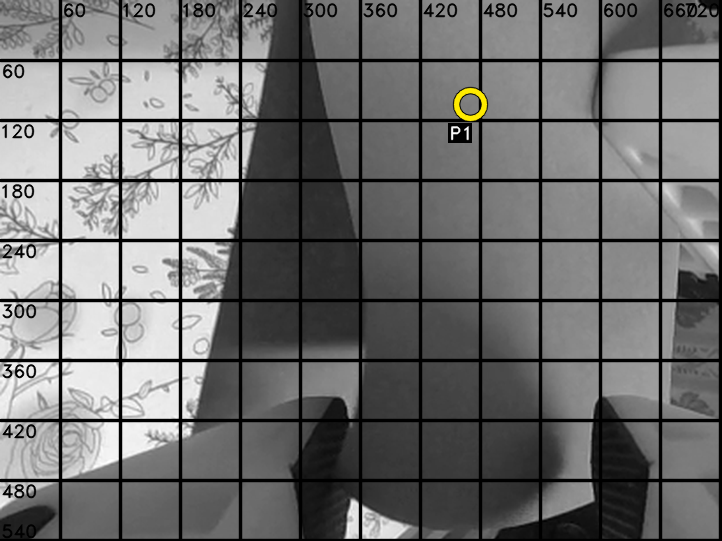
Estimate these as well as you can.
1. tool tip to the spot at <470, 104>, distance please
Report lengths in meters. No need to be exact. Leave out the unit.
0.05
